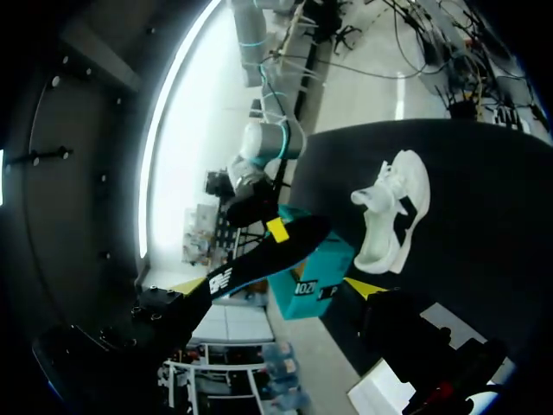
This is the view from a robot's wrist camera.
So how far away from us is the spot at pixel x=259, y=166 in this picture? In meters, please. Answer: approx. 0.488m
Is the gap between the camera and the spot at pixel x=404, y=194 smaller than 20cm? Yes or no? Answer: no
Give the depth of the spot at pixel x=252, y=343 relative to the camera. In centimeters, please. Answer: approx. 244.0cm
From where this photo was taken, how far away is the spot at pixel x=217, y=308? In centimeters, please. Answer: approx. 293.0cm
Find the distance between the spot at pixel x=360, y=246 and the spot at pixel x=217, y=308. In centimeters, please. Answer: approx. 325.9cm
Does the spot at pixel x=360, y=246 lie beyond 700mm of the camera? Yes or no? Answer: no
